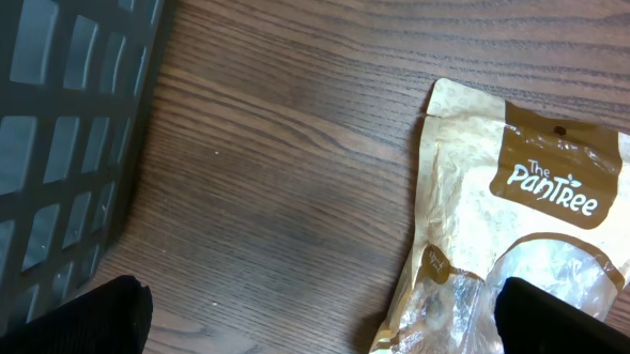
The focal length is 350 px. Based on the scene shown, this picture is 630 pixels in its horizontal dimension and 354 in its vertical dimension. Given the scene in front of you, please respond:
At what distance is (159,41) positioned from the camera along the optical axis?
0.203 meters

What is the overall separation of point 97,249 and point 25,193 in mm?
85

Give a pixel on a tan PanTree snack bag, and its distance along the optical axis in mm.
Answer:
(524,217), 200 mm

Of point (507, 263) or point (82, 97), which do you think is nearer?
point (82, 97)

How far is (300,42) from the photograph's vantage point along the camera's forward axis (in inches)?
8.50

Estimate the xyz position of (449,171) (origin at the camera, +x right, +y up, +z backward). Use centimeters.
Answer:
(7.5, 0.3, -19.5)

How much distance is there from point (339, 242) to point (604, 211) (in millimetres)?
154

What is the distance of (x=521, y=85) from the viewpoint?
0.214 m

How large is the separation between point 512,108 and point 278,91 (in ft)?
0.473

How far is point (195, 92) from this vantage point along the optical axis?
22.3cm

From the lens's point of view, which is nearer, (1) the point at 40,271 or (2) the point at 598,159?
(1) the point at 40,271

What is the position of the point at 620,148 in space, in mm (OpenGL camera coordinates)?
(180, 17, -204)

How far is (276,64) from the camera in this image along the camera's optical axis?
21.8 cm

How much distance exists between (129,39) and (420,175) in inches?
6.63

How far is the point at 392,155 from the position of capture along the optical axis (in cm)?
22.3

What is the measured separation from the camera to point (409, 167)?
0.224m

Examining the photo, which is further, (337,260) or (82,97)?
(337,260)

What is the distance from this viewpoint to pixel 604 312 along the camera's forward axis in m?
0.202
